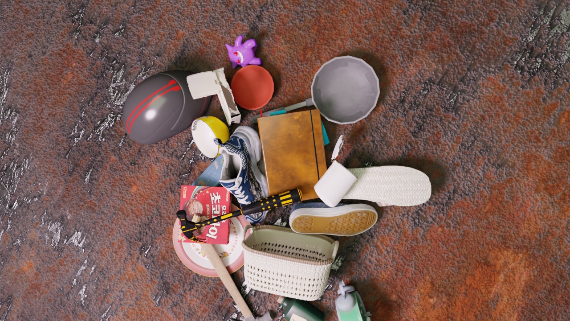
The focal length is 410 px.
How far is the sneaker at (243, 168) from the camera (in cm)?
106.5
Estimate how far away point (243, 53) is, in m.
1.093
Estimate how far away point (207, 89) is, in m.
1.023
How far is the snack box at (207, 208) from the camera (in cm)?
111.1
